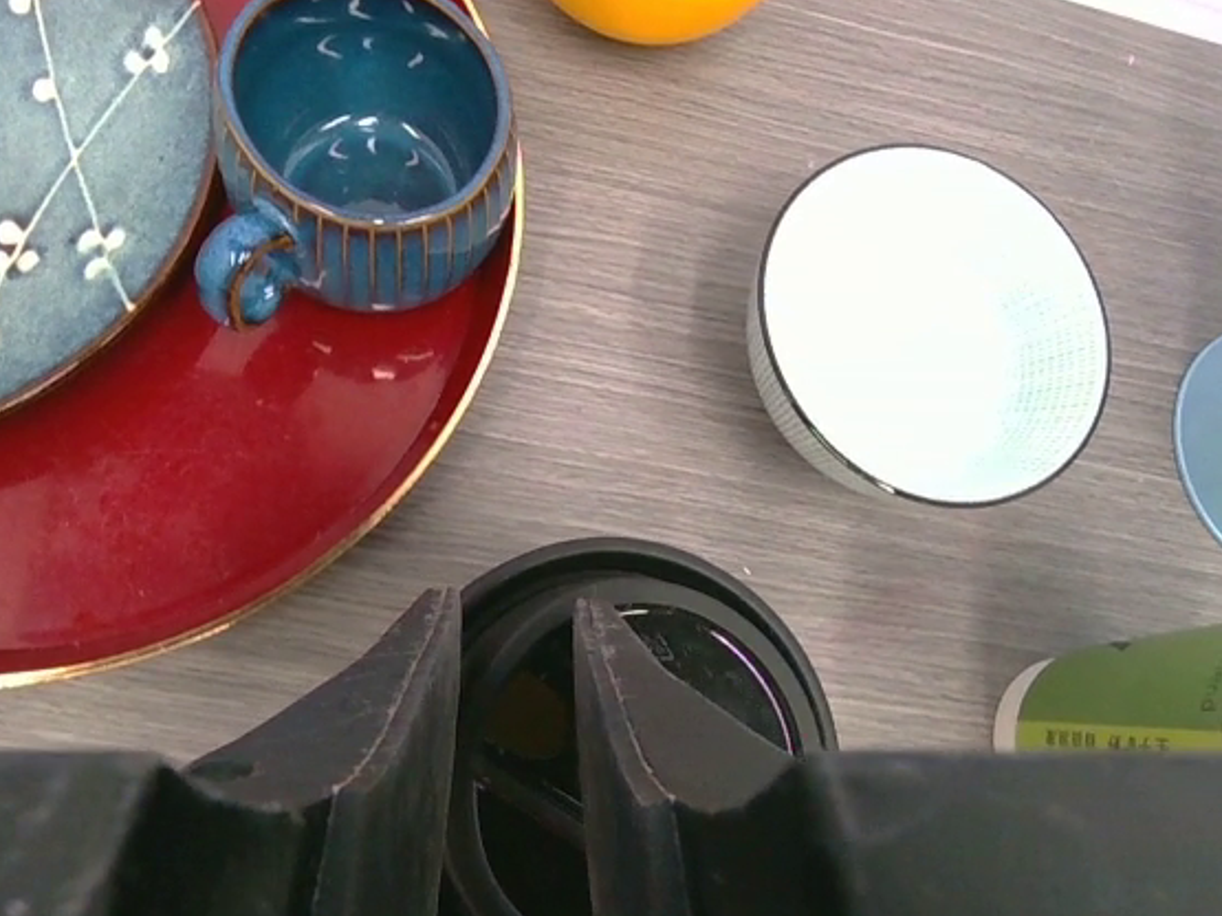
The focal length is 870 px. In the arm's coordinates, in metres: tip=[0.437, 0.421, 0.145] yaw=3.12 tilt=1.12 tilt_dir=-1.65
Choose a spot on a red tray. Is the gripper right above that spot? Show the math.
Red tray: pixel (97, 527)
Going straight down, the gripper lands at: (513, 624)
Offset right in the picture ≈ -0.112 m
Offset up in the picture ≈ 0.040 m
Picture right, in the arm's axes = (cos(yaw), sin(yaw)) = (cos(3.12), sin(3.12)) = (-1.000, 0.022)
Picture up, in the arm's axes = (-sin(yaw), cos(yaw)) = (-0.022, -1.000)
Move = offset right × picture right + offset up × picture up = -0.112 × (-1.000, 0.022) + 0.040 × (-0.022, -1.000) = (0.111, -0.042) m
Goal = tip + move = (0.437, 0.421) + (0.111, -0.042) = (0.548, 0.379) m
Length of the move = √(0.111² + (-0.042)²) = 0.119 m
Lined up (within 0.02 m)? 0.119 ≥ 0.02, so no
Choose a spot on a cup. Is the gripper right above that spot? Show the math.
Cup: pixel (1150, 696)
Going straight down, the gripper lands at: (513, 624)
Offset right in the picture ≈ 0.177 m
Offset up in the picture ≈ -0.007 m
Picture right, in the arm's axes = (cos(yaw), sin(yaw)) = (cos(3.12), sin(3.12)) = (-1.000, 0.022)
Picture up, in the arm's axes = (-sin(yaw), cos(yaw)) = (-0.022, -1.000)
Move = offset right × picture right + offset up × picture up = 0.177 × (-1.000, 0.022) + (-0.007) × (-0.022, -1.000) = (-0.177, 0.011) m
Goal = tip + move = (0.437, 0.421) + (-0.177, 0.011) = (0.260, 0.432) m
Length of the move = √((-0.177)² + 0.011²) = 0.177 m
Lined up (within 0.02 m)? 0.177 ≥ 0.02, so no
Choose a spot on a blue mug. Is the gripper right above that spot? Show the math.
Blue mug: pixel (362, 108)
Going straight down, the gripper lands at: (513, 624)
Offset right in the picture ≈ -0.042 m
Offset up in the picture ≈ 0.173 m
Picture right, in the arm's axes = (cos(yaw), sin(yaw)) = (cos(3.12), sin(3.12)) = (-1.000, 0.022)
Picture up, in the arm's axes = (-sin(yaw), cos(yaw)) = (-0.022, -1.000)
Move = offset right × picture right + offset up × picture up = -0.042 × (-1.000, 0.022) + 0.173 × (-0.022, -1.000) = (0.038, -0.174) m
Goal = tip + move = (0.437, 0.421) + (0.038, -0.174) = (0.475, 0.247) m
Length of the move = √(0.038² + (-0.174)²) = 0.178 m
Lined up (within 0.02 m)? 0.178 ≥ 0.02, so no
